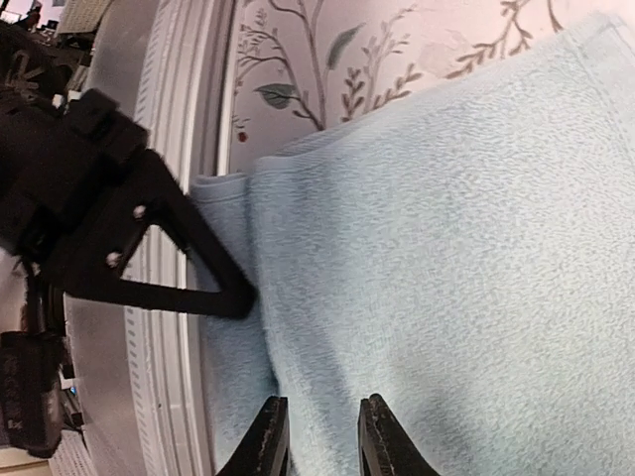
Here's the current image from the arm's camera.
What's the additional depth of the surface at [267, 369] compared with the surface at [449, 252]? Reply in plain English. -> The distance from the camera to the surface at [267, 369] exceeds that to the surface at [449, 252] by 1.3 inches.
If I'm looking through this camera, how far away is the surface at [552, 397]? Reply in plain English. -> The range from the camera to the surface at [552, 397] is 3.2 inches.
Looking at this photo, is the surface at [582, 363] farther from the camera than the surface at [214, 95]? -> No
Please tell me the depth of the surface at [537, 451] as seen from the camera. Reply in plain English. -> The estimated depth of the surface at [537, 451] from the camera is 3.1 inches.
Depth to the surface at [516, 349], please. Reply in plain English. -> The depth of the surface at [516, 349] is 3.6 inches.
